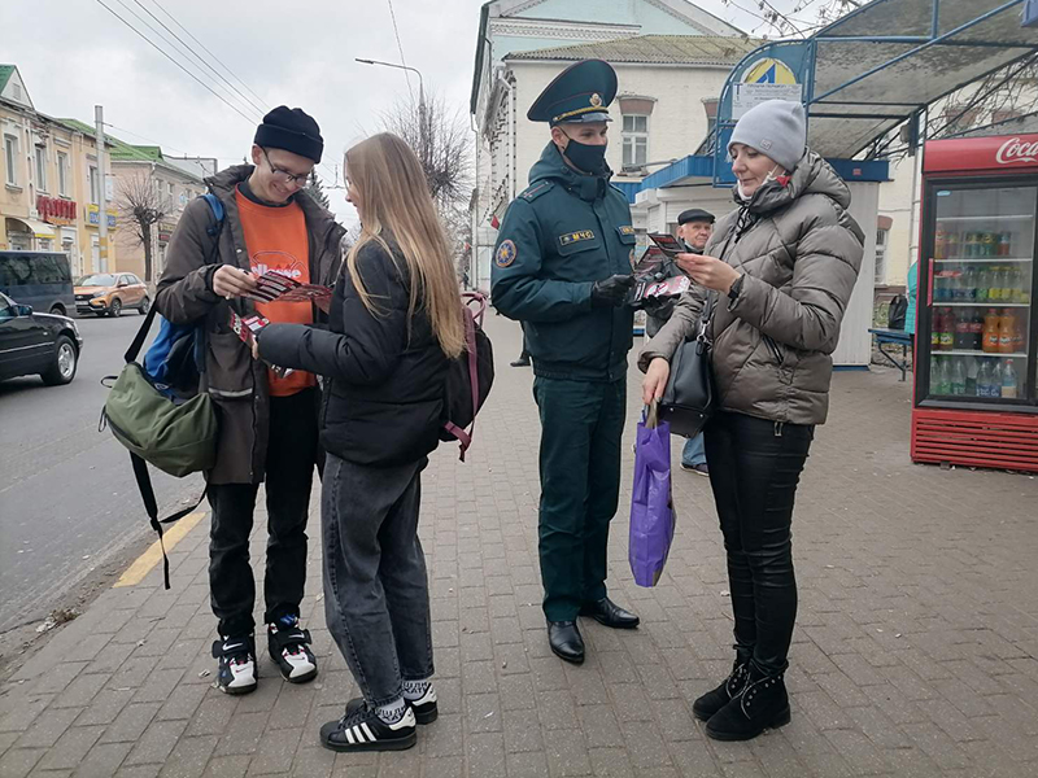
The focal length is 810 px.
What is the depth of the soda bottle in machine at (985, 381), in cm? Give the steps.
Edge pixels: (983, 360), (984, 397)
Physical size ≈ 30.9 cm
Size in pixels = √((984 − 983)² + (397 − 360)²) = 37 px
Depth = focal length × physical size ÷ size in pixels = 810 × 30.9 ÷ 37 = 676.5 cm
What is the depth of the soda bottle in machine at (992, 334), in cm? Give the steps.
Edge pixels: (992, 310), (991, 352)
Physical size ≈ 34.2 cm
Size in pixels = √((992 − 991)² + (352 − 310)²) = 42 px
Depth = focal length × physical size ÷ size in pixels = 810 × 34.2 ÷ 42 = 659.6 cm
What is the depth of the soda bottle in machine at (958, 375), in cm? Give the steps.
Edge pixels: (958, 359), (957, 396)
Physical size ≈ 30.8 cm
Size in pixels = √((958 − 957)² + (396 − 359)²) = 37 px
Depth = focal length × physical size ÷ size in pixels = 810 × 30.8 ÷ 37 = 674.3 cm
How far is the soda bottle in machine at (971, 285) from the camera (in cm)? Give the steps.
Edge pixels: (969, 265), (972, 301)
Physical size ≈ 30.0 cm
Size in pixels = √((972 − 969)² + (301 − 265)²) = 36 px
Depth = focal length × physical size ÷ size in pixels = 810 × 30.0 ÷ 36 = 675.0 cm
